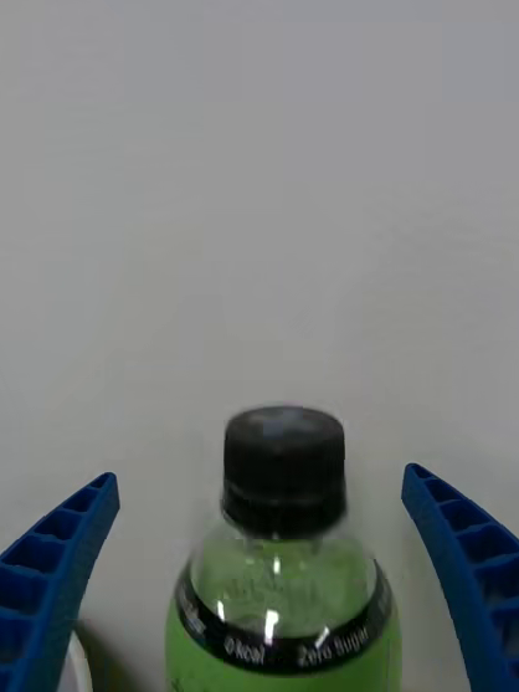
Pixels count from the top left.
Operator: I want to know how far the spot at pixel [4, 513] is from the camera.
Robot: 25.3 cm.
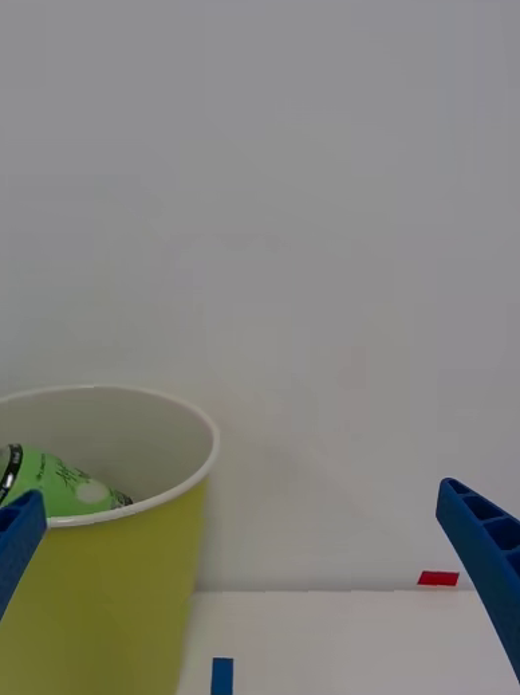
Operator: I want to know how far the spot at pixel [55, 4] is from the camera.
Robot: 37.8 cm.
